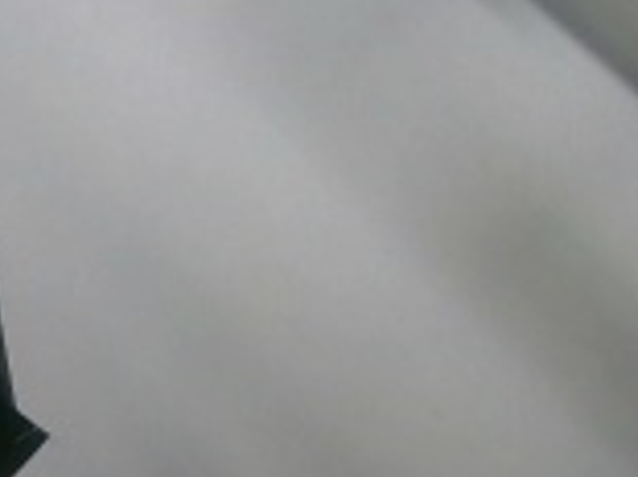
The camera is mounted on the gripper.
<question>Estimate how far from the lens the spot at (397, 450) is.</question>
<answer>16.0 centimeters</answer>
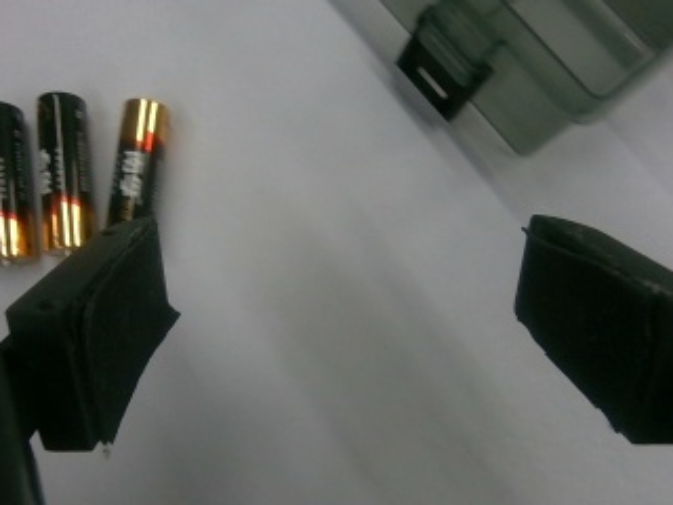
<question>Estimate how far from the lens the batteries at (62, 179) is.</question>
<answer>12.9 centimeters</answer>
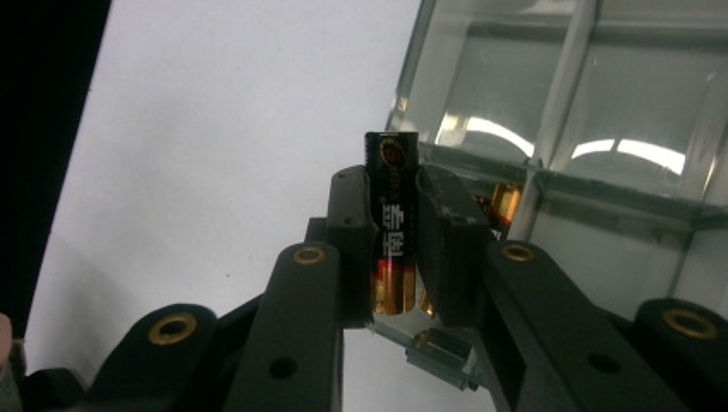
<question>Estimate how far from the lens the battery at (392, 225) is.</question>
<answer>11.0 centimeters</answer>
